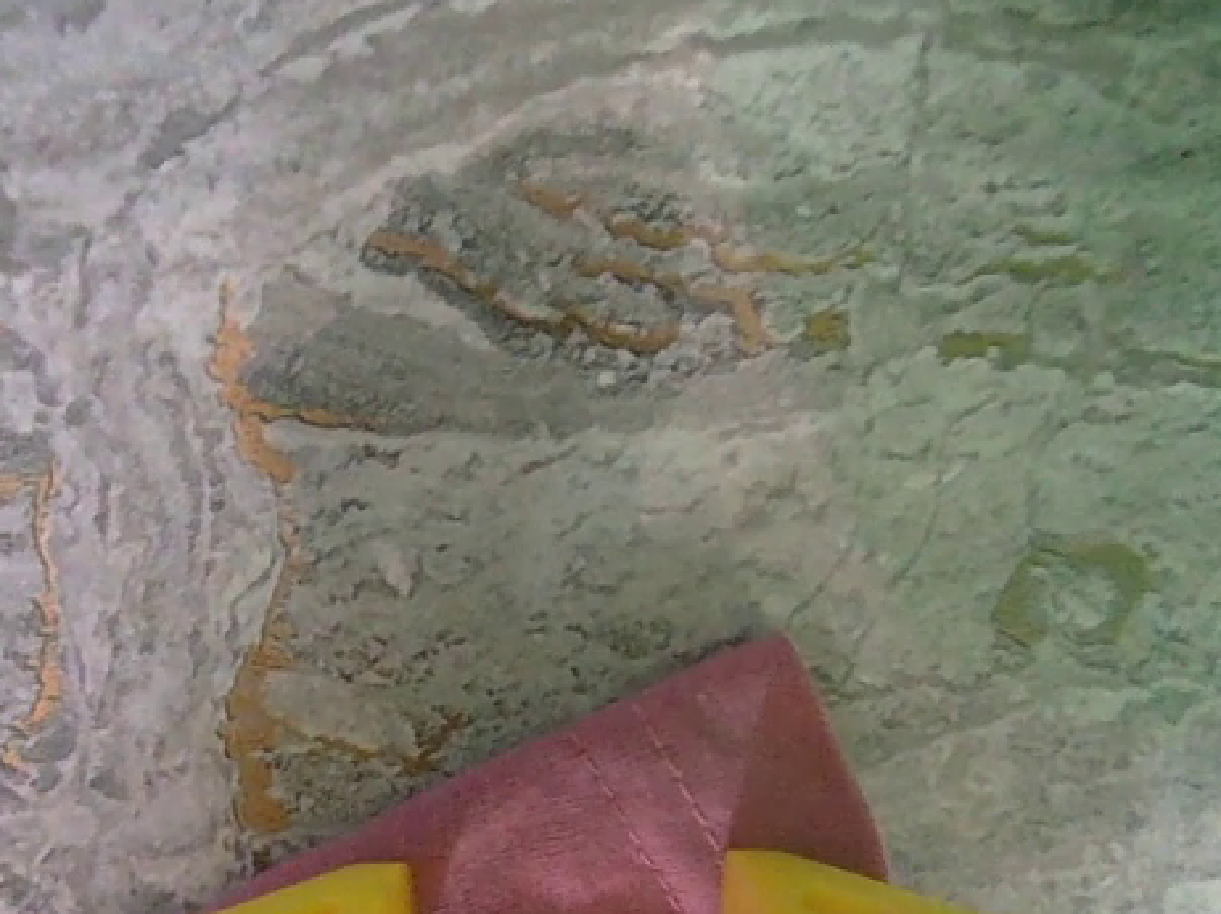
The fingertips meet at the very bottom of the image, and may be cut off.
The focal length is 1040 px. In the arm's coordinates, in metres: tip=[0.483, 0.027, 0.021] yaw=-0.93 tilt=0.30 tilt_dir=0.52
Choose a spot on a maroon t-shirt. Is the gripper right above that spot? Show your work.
Maroon t-shirt: pixel (635, 807)
Where the gripper would land: (570, 906)
Offset right in the image ≈ 0.006 m
Offset up in the image ≈ 0.009 m
Image right, in the arm's axes = (cos(yaw), sin(yaw)) = (cos(-0.93), sin(-0.93)) = (0.598, -0.802)
Image up, in the arm's axes = (-sin(yaw), cos(yaw)) = (0.802, 0.598)
Move = offset right × image right + offset up × image up = 0.006 × (0.598, -0.802) + 0.009 × (0.802, 0.598) = (0.011, 0.001) m
Goal = tip + move = (0.483, 0.027) + (0.011, 0.001) = (0.494, 0.028) m
Distance to move = √(0.011² + 0.001²) = 0.011 m
Lined up (within 0.02 m)? 0.011 < 0.02, so yes
